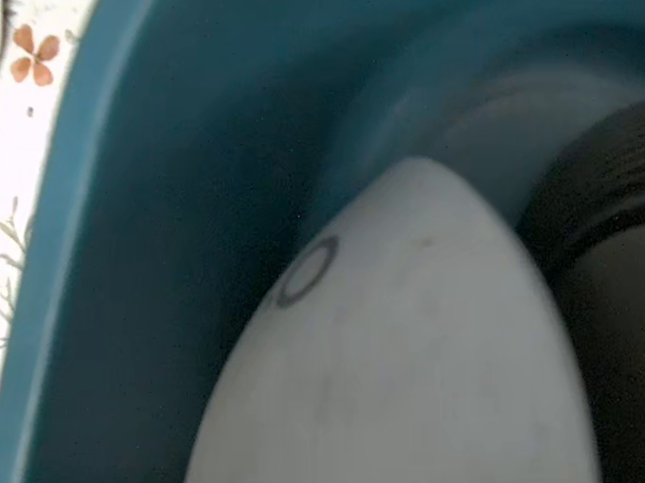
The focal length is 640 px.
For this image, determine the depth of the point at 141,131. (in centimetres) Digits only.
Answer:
6.4
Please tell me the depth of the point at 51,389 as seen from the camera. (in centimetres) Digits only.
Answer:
6.6
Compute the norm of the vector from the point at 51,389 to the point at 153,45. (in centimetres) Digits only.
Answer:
3.4
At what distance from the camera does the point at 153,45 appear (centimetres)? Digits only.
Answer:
5.9
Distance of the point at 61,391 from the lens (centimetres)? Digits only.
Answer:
6.7
